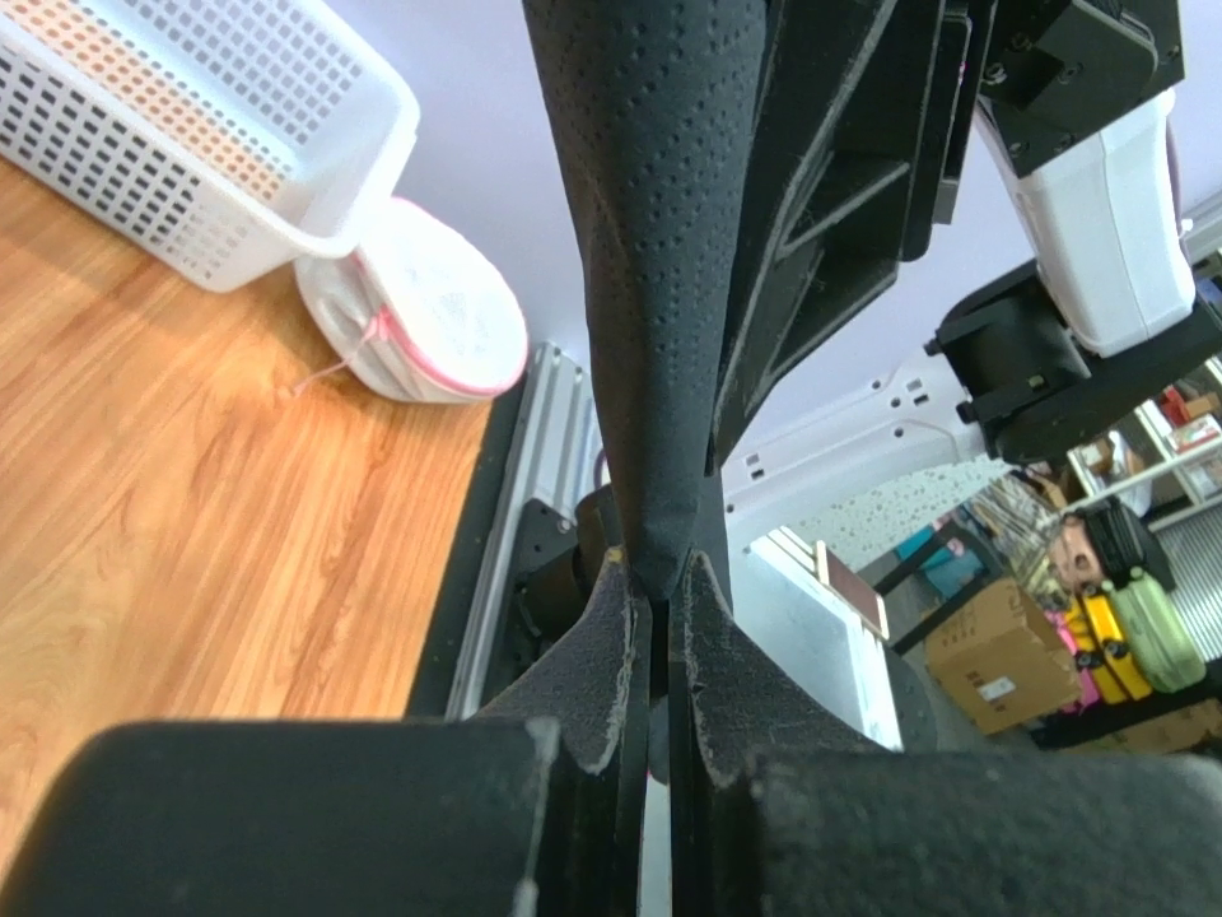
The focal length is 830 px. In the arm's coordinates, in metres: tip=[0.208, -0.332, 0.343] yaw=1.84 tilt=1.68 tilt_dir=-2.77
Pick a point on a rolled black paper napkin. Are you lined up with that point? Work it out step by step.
Rolled black paper napkin: pixel (652, 288)
Where the gripper would land if lowered vertically: below the picture
Error right in the picture: about -0.049 m
Error up in the picture: about -0.021 m, ignoring height (the point only appears above the landing spot because of the viewpoint)
Picture right, in the arm's axes = (cos(yaw), sin(yaw)) = (cos(1.84), sin(1.84)) = (-0.266, 0.964)
Picture up, in the arm's axes = (-sin(yaw), cos(yaw)) = (-0.964, -0.266)
Move = error right * picture right + error up * picture up = -0.049 * (-0.266, 0.964) + (-0.021) * (-0.964, -0.266) = (0.033, -0.042) m
New position = tip + move = (0.208, -0.332) + (0.033, -0.042) = (0.241, -0.374) m
Length of the move = sqrt(0.033^2 + (-0.042)^2) = 0.053 m
Lined up (within 0.02 m)? 0.053 >= 0.02, so no
